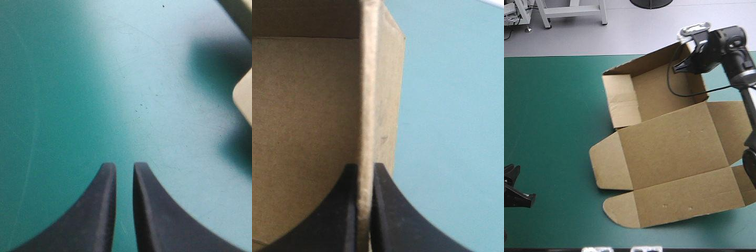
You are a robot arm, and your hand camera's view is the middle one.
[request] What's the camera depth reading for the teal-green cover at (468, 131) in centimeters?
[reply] roughly 35.8 centimetres
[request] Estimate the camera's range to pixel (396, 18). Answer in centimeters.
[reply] roughly 35.9 centimetres
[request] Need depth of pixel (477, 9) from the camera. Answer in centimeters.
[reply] roughly 37.7 centimetres
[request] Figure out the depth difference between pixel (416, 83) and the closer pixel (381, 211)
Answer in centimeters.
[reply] roughly 27.3 centimetres
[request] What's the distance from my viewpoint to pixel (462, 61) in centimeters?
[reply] roughly 36.7 centimetres
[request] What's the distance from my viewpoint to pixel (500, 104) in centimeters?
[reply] roughly 36.8 centimetres
